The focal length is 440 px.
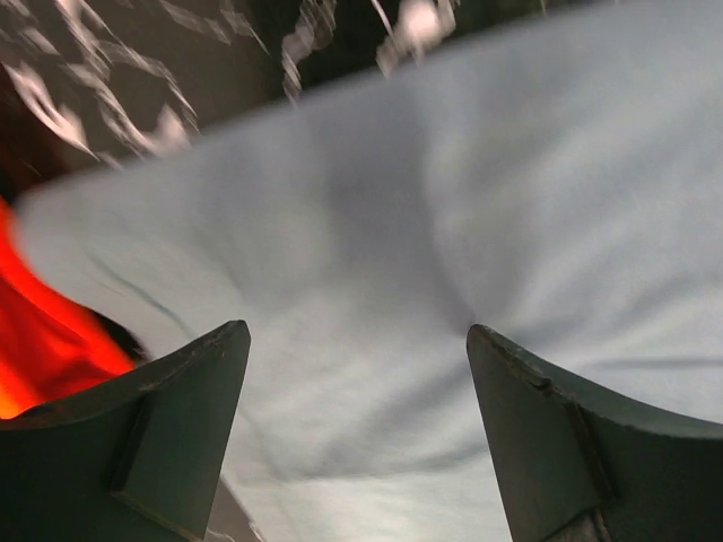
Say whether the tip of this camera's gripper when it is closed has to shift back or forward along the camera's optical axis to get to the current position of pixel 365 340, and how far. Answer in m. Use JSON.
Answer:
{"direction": "forward", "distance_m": 0.019}

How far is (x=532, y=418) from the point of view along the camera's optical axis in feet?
0.31

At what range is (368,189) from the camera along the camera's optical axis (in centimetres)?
13.6

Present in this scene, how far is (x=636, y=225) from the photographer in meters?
0.13

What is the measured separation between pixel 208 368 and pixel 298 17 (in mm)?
94

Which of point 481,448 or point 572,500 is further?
point 481,448

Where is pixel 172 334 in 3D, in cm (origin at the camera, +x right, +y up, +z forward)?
(-7.9, -2.5, 18.2)

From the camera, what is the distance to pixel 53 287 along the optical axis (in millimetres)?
161

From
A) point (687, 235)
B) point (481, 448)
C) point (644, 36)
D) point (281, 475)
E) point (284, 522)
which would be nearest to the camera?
point (644, 36)

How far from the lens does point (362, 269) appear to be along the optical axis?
5.98 inches

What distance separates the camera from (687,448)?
0.166 feet

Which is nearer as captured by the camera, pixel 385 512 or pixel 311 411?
pixel 311 411

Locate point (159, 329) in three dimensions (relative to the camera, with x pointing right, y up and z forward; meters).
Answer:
(-0.084, -0.022, 0.181)

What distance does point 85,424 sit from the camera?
6.3 cm

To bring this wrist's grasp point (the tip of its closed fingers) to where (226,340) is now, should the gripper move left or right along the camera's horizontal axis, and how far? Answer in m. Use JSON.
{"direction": "left", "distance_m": 0.037}

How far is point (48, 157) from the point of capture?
146mm

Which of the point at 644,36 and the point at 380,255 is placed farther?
the point at 380,255

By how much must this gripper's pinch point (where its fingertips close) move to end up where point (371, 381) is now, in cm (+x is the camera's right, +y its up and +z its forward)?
(0.5, -2.4, 3.0)

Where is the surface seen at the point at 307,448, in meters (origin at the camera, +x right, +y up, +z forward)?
(-0.026, -0.083, 0.210)

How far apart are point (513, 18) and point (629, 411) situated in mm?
93

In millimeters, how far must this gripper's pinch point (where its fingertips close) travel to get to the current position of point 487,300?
46

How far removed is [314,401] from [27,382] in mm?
104

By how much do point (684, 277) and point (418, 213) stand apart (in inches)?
3.37

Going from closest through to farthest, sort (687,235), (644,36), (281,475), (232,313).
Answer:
(644,36), (687,235), (232,313), (281,475)

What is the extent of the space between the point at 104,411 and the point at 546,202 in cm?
12.2

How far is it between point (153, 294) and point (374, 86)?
0.12 m

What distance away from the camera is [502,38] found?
11.0 cm
